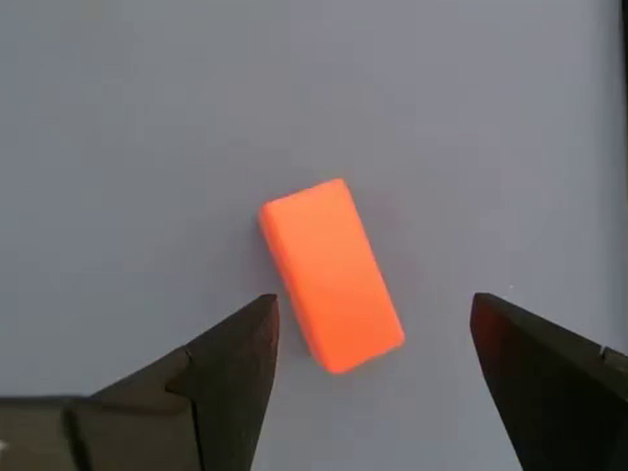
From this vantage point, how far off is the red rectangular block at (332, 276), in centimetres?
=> 14.3 centimetres.
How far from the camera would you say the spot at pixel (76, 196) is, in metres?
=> 0.154 metres.
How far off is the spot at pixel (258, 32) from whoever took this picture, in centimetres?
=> 17.4 centimetres.
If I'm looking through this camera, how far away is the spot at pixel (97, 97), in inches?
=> 6.2 inches.
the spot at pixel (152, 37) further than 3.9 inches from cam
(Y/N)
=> Y.
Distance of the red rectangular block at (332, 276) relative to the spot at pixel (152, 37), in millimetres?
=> 115 millimetres.
